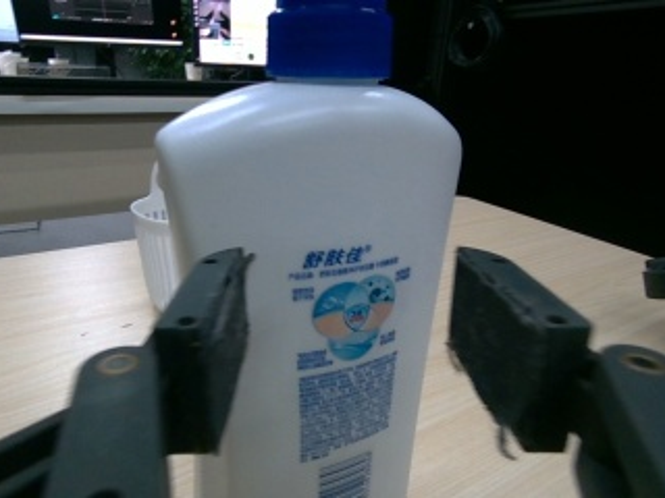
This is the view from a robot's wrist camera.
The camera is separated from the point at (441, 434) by 28.6 cm.
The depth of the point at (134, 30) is 173.4 cm.
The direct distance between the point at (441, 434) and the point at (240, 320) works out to 23.4 cm.
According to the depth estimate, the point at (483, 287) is 8.9 cm from the camera.
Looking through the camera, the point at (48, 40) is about 160.6 cm away.
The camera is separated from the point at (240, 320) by 9.4 cm.
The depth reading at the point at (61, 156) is 144.1 cm.
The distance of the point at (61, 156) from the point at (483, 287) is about 166.5 cm.
